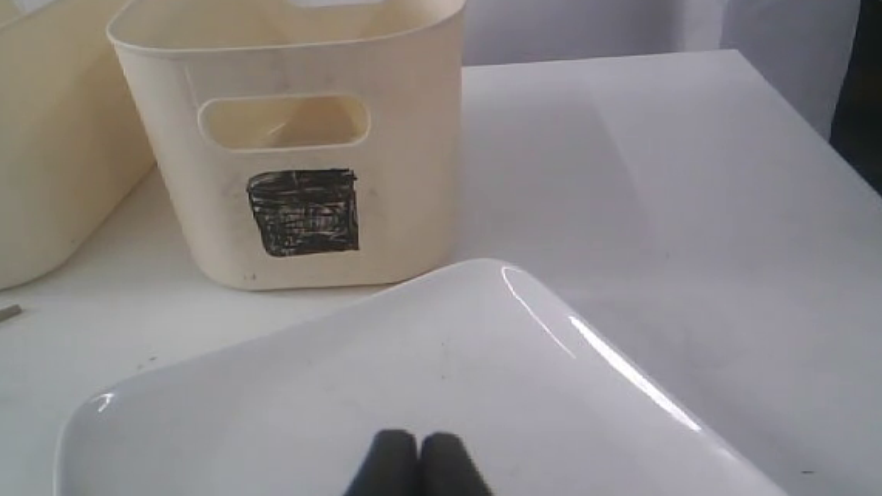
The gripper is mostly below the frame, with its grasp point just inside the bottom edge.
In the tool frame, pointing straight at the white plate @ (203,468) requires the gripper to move down.
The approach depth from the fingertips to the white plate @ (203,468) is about 17.4cm.
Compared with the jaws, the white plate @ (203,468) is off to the left.
